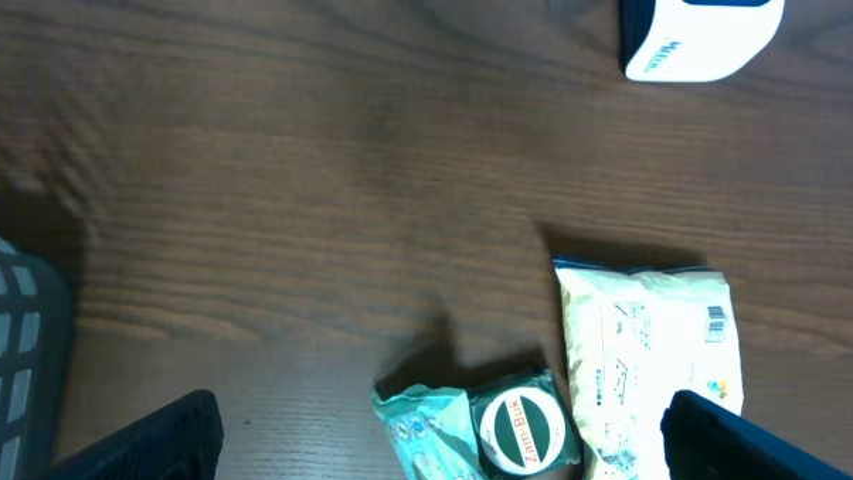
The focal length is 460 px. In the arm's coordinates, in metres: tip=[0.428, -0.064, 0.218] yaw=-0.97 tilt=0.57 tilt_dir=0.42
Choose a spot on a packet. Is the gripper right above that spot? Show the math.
Packet: at (651, 330)
Going straight down, the gripper lands at: (398, 339)
Offset right in the image ≈ 0.149 m
Offset up in the image ≈ 0.010 m
Image right, in the arm's axes = (cos(yaw), sin(yaw)) = (cos(-0.97), sin(-0.97)) = (0.565, -0.825)
Image up, in the arm's axes = (-sin(yaw), cos(yaw)) = (0.825, 0.565)
Move = offset right · image right + offset up · image up = 0.149 · (0.565, -0.825) + 0.010 · (0.825, 0.565) = (0.092, -0.117) m
Goal = tip + move = (0.428, -0.064) + (0.092, -0.117) = (0.520, -0.181) m
Distance to move = √(0.092² + (-0.117)²) = 0.149 m
Lined up (within 0.02 m)? 0.149 ≥ 0.02, so no
